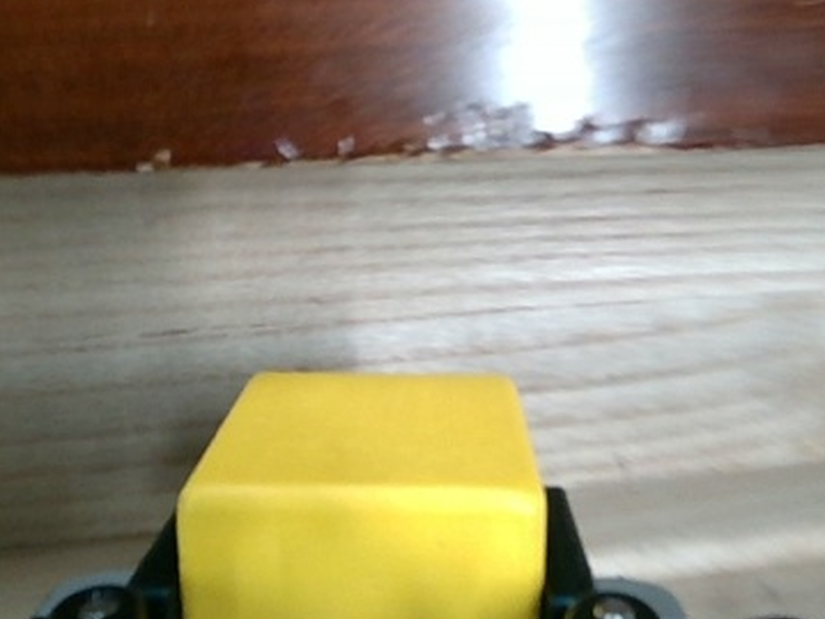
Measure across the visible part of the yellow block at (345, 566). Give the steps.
True size ≈ 4.9 cm
Opposite edges: (180, 566), (543, 566)
Size in the image = 543 − 180 = 363 px
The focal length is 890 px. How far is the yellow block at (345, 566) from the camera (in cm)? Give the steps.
Depth = focal length × true size / size in the image = 890 × 4.9 / 363 = 12.0 cm
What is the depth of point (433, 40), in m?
0.16
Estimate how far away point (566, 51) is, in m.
0.16
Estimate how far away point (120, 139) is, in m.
0.15
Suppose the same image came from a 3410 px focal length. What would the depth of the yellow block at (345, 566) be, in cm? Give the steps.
Depth = focal length × true size / size in the image = 3410 × 4.9 / 363 = 46.0 cm
